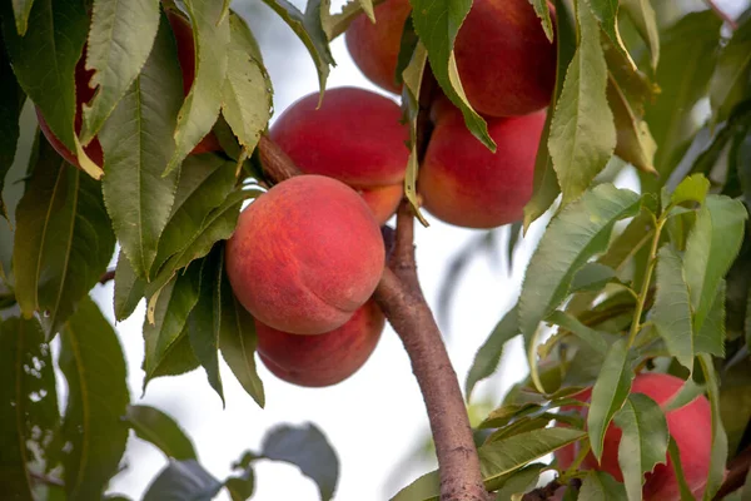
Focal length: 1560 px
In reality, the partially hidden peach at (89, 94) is 2.9 inches wide.
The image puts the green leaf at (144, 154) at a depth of 25.4 inches.
